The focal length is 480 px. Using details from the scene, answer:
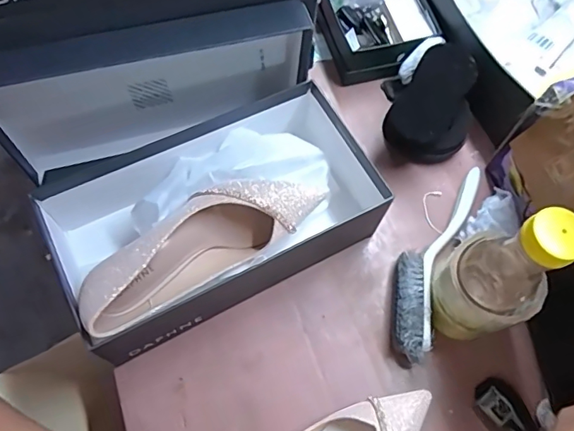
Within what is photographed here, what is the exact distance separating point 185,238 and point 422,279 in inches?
9.21

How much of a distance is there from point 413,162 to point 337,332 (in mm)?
219

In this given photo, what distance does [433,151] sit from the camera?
548mm

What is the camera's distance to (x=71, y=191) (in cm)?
45.5

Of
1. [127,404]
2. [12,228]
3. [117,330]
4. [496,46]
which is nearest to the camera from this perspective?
[117,330]

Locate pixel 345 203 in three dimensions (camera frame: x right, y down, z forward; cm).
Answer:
(6.3, -1.3, 52.9)

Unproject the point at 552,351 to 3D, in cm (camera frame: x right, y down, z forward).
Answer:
(27.5, 14.0, 50.2)

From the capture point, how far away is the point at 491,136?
614 millimetres

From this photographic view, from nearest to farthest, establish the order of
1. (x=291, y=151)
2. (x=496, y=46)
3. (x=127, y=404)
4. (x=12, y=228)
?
(x=127, y=404)
(x=291, y=151)
(x=496, y=46)
(x=12, y=228)

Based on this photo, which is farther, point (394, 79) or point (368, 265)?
point (394, 79)

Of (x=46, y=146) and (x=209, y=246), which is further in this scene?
(x=46, y=146)

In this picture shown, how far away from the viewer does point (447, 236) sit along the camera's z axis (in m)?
0.513

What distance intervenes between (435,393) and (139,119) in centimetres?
42.3

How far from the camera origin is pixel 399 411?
0.422 m

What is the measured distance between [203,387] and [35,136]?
31.2cm

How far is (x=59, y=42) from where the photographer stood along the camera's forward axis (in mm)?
411

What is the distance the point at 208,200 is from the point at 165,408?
19.6 cm

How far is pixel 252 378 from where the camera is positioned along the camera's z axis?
464 mm

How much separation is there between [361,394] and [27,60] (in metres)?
0.415

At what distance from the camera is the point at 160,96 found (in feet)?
1.682

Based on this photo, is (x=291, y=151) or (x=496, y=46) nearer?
(x=291, y=151)

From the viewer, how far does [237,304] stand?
49.2cm

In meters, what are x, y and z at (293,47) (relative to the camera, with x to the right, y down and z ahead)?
(0.007, -0.177, 0.510)
